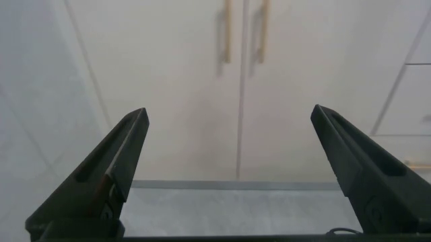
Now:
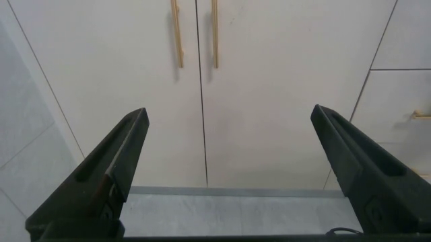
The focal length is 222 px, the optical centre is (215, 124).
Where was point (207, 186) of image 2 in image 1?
[234, 179]
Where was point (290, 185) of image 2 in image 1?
[318, 179]
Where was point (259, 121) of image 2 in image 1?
[295, 115]
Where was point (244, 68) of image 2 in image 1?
[286, 63]
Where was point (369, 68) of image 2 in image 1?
[404, 63]
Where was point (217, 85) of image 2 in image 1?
[258, 81]
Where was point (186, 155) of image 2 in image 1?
[220, 150]
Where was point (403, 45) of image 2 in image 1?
out of view
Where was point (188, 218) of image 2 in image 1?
[217, 212]
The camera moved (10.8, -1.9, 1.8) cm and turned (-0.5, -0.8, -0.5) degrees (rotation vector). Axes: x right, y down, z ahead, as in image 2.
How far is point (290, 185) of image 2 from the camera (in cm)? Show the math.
Match in image 1: (318, 179)
Lens distortion: small
With the camera's turn undone = (318, 179) rotated by (0.5, 0.8, 0.5) degrees = (321, 178)
Disparity in x = 321 - 290 = 31 px
Pixels from centre = 321 - 215 = 106 px
Depth = (focal length * move right - pixels from centre * move ahead) / disparity = (222 * 10.8 - 106 * 1.8) / 31 = (2397.6 - 190.8) / 31 = 2206.8 / 31 = 71.2 cm
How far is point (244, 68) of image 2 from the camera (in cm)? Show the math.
Match in image 1: (286, 63)
Lens distortion: small
With the camera's turn undone = (286, 63) rotated by (0.5, 0.8, 0.5) degrees = (290, 61)
Disparity in x = 290 - 244 = 46 px
Pixels from centre = 290 - 215 = 75 px
Depth = (focal length * move right - pixels from centre * move ahead) / disparity = (222 * 10.8 - 75 * 1.8) / 46 = (2397.6 - 135) / 46 = 2262.6 / 46 = 49.2 cm
